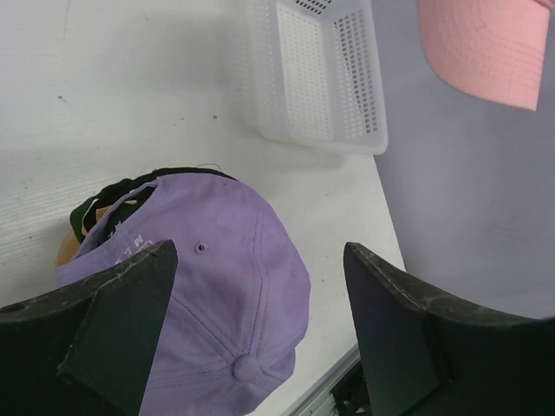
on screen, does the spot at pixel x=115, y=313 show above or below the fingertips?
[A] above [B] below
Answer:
B
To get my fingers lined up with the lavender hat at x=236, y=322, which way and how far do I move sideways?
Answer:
0.014 m left
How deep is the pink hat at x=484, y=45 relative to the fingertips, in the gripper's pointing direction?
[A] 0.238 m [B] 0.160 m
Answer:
B
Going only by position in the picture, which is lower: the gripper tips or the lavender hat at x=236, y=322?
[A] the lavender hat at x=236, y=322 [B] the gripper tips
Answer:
A
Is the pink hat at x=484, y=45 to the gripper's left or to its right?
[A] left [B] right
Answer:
B
